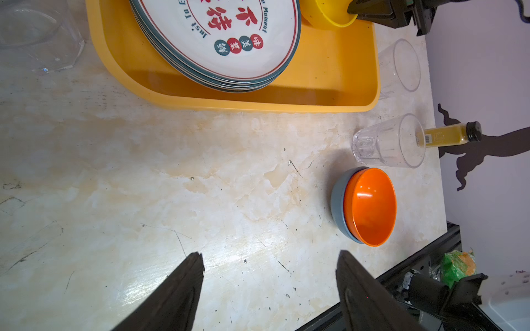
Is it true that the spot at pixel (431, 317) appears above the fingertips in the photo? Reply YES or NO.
NO
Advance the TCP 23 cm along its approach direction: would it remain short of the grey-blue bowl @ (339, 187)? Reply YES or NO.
NO
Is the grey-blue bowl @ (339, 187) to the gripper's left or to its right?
right
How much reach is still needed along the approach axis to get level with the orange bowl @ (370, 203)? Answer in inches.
7.8
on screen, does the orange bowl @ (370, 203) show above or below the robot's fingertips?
above
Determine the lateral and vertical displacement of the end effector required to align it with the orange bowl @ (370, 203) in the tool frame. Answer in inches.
7.4 right, 5.1 down
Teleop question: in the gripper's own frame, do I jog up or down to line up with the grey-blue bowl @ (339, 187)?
down
